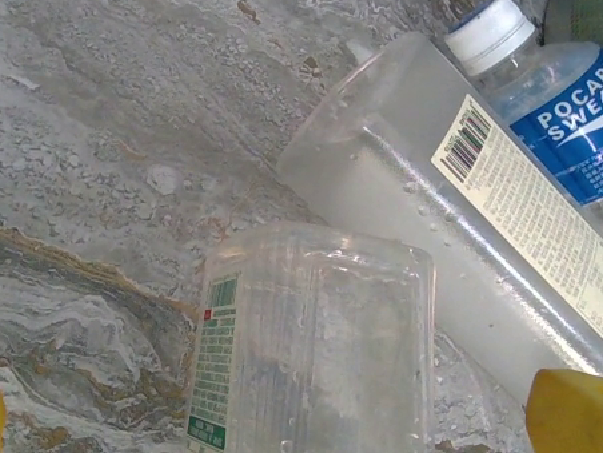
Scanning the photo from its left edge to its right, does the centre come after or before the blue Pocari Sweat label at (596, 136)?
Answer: Before
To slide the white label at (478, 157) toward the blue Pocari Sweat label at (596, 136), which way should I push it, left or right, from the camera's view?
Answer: Right
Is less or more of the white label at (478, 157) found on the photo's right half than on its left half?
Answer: More
